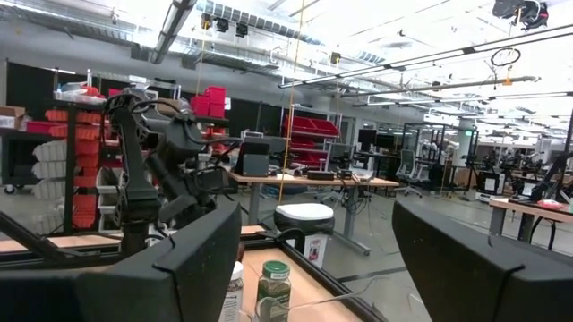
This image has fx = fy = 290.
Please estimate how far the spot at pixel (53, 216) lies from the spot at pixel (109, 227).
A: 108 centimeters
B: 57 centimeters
B
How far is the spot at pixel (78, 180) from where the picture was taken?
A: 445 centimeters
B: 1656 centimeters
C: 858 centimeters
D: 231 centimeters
D
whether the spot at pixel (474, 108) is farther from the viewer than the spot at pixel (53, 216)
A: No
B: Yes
B
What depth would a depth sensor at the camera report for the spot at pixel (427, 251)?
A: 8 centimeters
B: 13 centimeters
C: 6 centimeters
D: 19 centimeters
A
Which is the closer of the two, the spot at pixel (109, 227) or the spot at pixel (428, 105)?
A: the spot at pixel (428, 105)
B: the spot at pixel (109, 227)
B
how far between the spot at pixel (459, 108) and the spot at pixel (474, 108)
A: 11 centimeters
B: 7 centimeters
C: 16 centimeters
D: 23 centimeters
D
